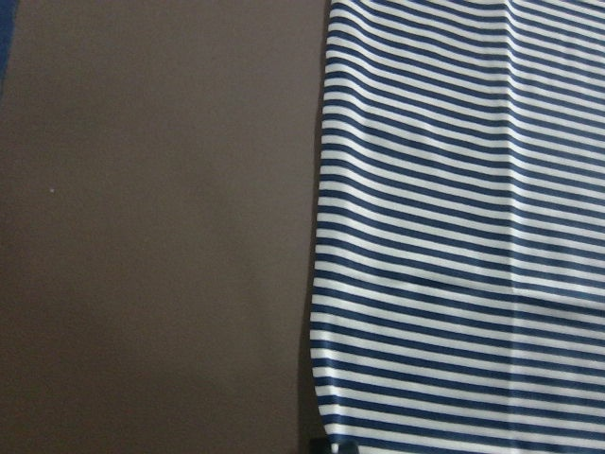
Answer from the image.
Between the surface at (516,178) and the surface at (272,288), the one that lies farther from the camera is the surface at (516,178).
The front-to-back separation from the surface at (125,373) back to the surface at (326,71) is 40 mm.
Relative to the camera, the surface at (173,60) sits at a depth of 178 mm.
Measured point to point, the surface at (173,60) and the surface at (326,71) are 65 mm apart.
